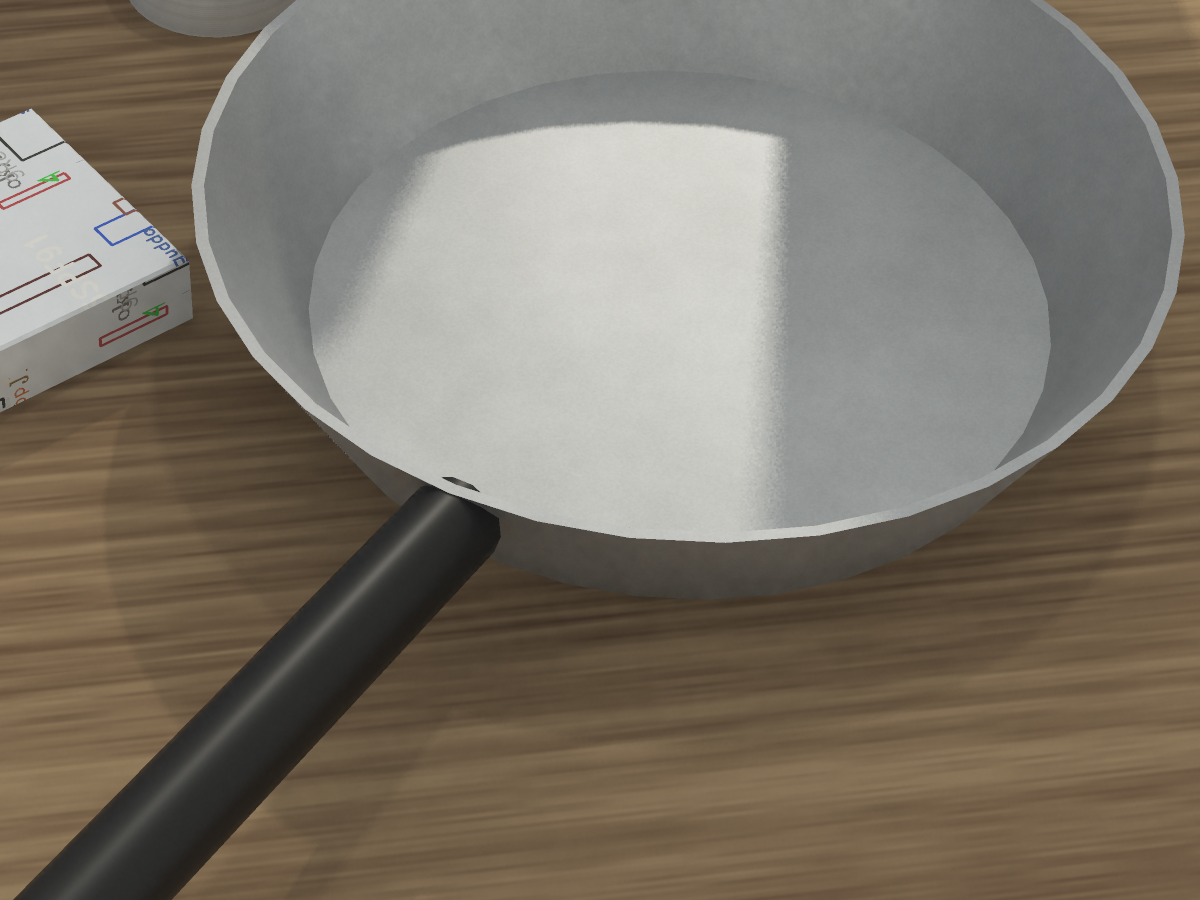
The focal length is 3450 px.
What distance is the spot at 1113,390 from the camera at, in centimeters? A rough figure will do.
Answer: About 79cm
How far would I have to move to get from the spot at 715,506 to the pan at 645,313 in a straight line, in centimeters? A rough figure will do.
Answer: About 7cm
How distant is the spot at 230,635 from the spot at 95,311, in centimeters? A rough figure will do.
Answer: About 10cm
